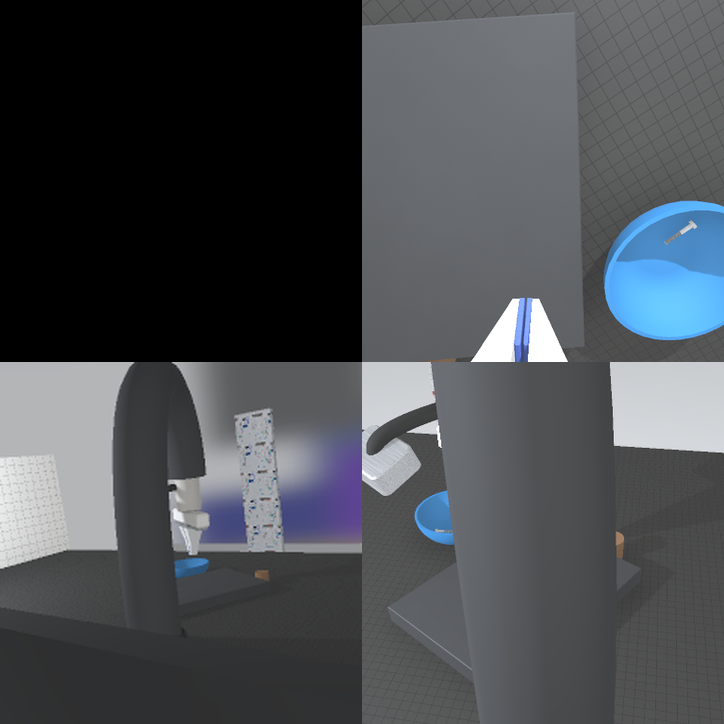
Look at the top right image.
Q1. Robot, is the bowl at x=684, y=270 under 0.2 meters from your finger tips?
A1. Yes

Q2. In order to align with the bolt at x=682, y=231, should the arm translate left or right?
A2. Right

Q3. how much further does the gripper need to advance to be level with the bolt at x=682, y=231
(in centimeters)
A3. 6.9 centimeters

